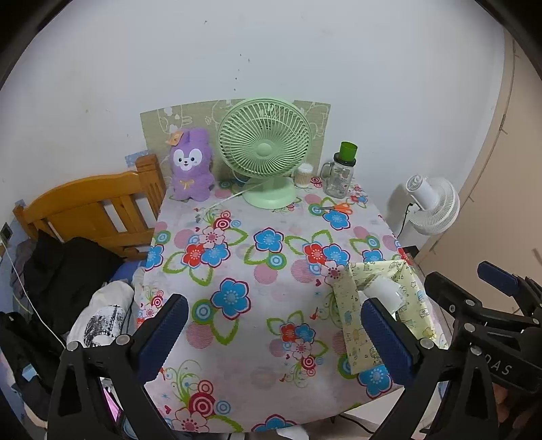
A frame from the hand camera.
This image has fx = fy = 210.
### how far pixel (252,235) from pixel (348,132)
Report lengths in centimetres.
49.9 centimeters

### how far pixel (120,295) from pixel (331,200)
Report lengths in centimetres.
77.5 centimeters

### how far pixel (273,288) from pixel (307,322)
Report lengths in centimetres.
10.5 centimeters

### From this vantage point, how far off is pixel (348,132), in centimetres?
64.3 centimeters

### Estimate the distance between the camera and pixel (273,288). Report lengths in centimetres.
44.4 centimeters

